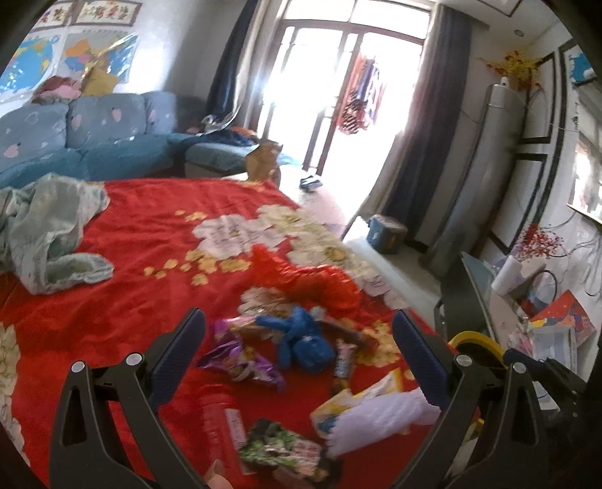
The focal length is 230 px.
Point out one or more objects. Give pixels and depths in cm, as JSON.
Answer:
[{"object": "red plastic bottle", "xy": [220, 421], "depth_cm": 12.7}, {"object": "red flowered blanket", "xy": [112, 301], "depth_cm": 19.6}]

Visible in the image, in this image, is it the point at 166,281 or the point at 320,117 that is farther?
the point at 320,117

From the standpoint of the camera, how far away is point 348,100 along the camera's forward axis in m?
2.455

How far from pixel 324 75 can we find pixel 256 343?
2730 millimetres

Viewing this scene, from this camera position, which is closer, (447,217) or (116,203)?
(116,203)

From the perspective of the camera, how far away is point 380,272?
62.34 inches

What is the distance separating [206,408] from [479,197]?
1.986m

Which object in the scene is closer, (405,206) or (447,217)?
(447,217)

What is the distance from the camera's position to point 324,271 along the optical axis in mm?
297

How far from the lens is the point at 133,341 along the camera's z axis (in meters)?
0.170

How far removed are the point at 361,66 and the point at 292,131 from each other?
4.006 feet

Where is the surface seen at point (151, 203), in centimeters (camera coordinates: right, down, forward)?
(-32.0, -9.4, 41.8)

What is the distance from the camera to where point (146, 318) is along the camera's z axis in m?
0.199

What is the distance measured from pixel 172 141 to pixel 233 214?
6.265ft

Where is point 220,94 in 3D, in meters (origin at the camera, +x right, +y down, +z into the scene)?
(-0.899, -1.724, 2.095)

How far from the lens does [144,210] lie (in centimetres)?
38.5

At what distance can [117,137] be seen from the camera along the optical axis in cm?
158.0

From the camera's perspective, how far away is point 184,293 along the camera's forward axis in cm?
24.8
